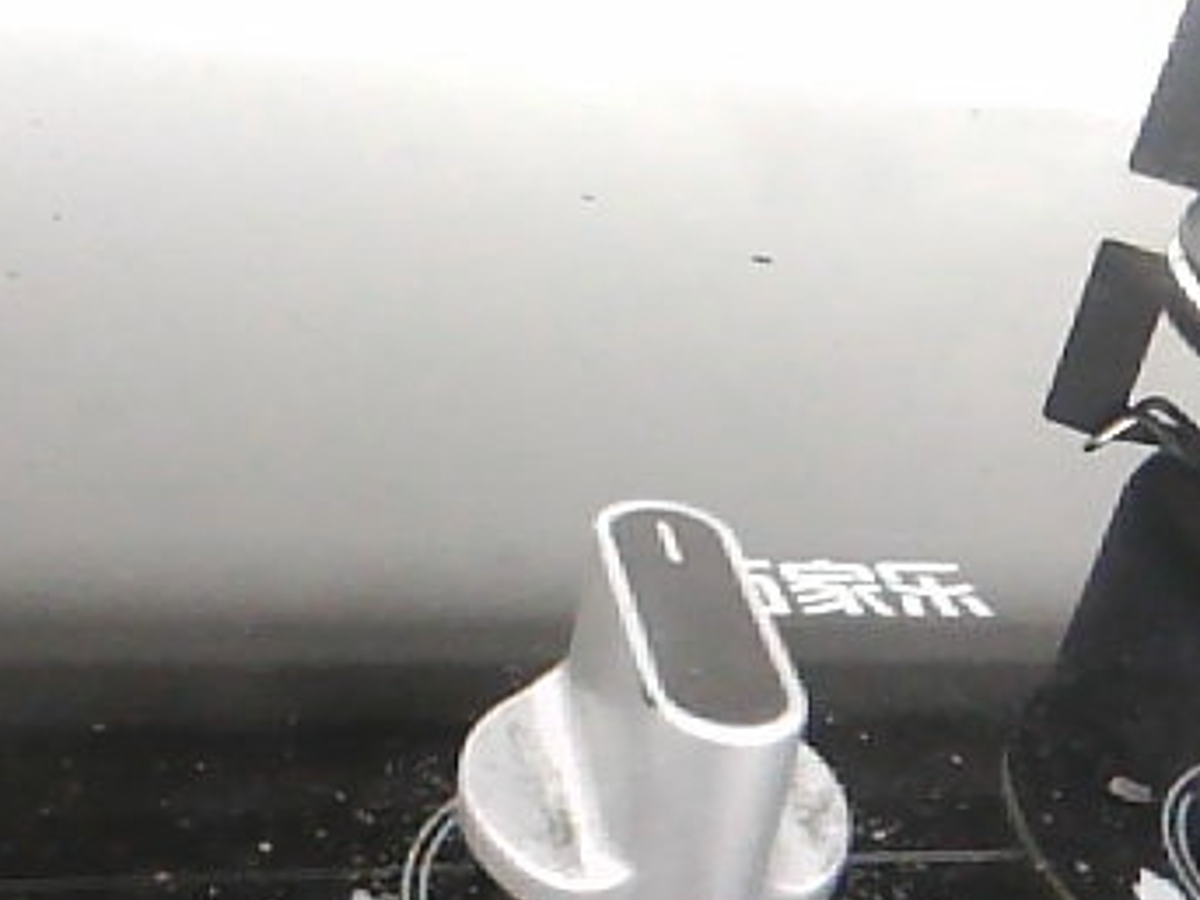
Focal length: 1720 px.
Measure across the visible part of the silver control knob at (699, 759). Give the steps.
Physical span ≈ 3.8 cm
Edge pixels: (551, 672), (844, 844)
Span in pixels = √((844 - 551)² + (844 - 672)²) = 340 px
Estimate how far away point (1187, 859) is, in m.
0.217
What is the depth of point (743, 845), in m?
0.168
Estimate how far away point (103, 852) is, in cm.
19.4
